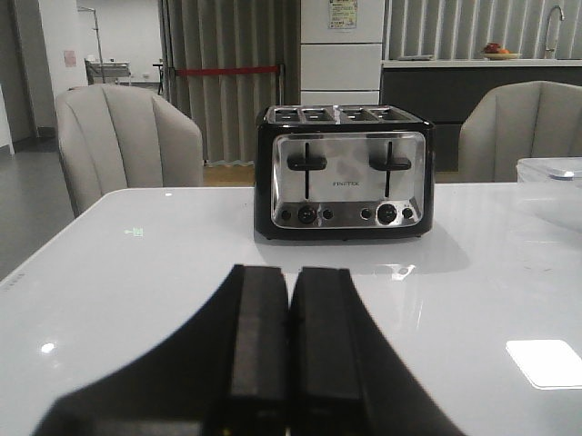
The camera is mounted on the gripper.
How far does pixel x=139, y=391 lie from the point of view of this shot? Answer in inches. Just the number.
2.6
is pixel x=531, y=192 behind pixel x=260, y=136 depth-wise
Yes
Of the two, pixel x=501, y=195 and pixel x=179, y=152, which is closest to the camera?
pixel x=501, y=195
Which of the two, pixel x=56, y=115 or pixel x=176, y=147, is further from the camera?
pixel x=176, y=147
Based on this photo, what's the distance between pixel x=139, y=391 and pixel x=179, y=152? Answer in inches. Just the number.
62.6
